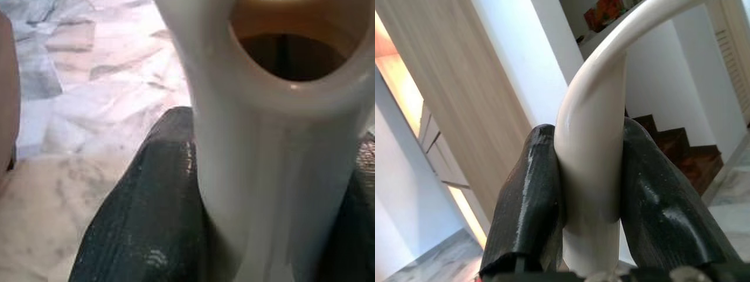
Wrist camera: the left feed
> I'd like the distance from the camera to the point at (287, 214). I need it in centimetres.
Looks like 6.2 cm.
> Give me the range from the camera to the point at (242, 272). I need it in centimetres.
Somewhere near 7.2 cm.
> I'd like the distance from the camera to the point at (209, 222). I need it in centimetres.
Around 6.9 cm.
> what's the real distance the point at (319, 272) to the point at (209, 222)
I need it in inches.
Approximately 0.9 in.
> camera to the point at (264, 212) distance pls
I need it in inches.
Roughly 2.4 in.
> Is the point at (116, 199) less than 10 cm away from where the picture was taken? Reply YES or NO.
YES
